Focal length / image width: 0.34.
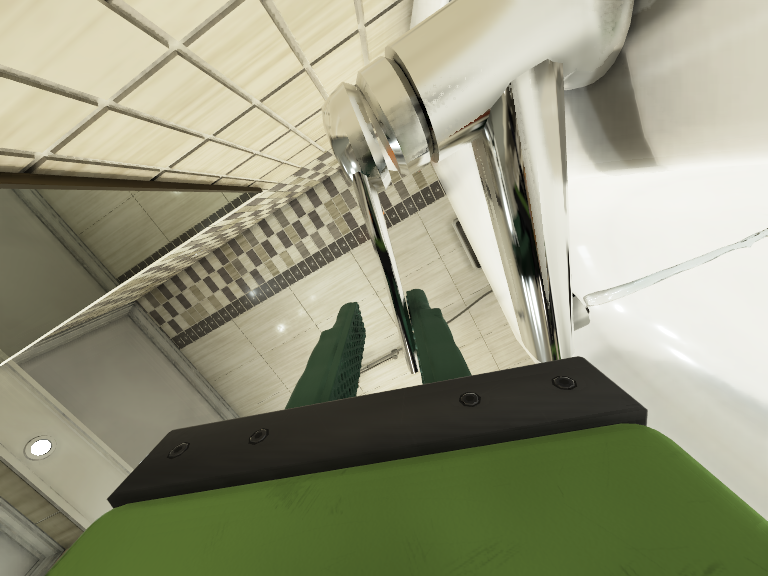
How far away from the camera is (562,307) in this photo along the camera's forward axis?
0.13 meters

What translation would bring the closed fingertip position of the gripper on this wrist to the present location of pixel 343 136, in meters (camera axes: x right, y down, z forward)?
(-0.016, -0.074, -0.076)

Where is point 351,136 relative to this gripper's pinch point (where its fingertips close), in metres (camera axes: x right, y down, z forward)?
(-0.013, -0.073, -0.077)

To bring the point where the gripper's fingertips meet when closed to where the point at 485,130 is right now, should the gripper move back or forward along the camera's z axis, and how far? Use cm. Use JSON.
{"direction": "back", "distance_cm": 6.9}

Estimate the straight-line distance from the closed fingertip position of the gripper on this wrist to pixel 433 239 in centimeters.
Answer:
143.2

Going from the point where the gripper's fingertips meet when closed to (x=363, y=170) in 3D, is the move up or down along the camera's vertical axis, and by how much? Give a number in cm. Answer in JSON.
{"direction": "up", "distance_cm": 6.4}

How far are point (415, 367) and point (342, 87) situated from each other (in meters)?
0.13

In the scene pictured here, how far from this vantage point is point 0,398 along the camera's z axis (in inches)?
37.93

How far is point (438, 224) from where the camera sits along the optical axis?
1538 millimetres

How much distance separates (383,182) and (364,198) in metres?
0.01

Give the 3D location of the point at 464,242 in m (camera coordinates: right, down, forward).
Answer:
(0.427, -0.242, 1.517)

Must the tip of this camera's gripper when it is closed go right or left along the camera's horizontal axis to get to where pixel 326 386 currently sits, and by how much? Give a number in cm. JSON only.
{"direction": "left", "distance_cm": 2.1}

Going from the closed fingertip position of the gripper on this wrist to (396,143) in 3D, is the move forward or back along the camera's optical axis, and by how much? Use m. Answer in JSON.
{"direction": "back", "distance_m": 0.075}

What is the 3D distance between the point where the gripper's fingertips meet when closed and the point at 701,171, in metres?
0.25

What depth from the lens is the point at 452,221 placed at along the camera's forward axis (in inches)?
59.48

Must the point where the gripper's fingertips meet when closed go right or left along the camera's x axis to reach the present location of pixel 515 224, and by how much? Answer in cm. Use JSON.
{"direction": "right", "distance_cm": 5.5}

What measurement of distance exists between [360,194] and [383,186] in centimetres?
1.2

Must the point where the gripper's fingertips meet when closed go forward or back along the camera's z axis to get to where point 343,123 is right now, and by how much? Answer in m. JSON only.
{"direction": "back", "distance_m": 0.078}

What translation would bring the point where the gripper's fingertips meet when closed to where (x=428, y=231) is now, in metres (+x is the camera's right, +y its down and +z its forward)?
(0.241, -0.323, 1.365)

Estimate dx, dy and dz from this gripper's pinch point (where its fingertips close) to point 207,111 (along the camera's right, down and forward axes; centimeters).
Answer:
(-13.4, -14.9, 3.1)
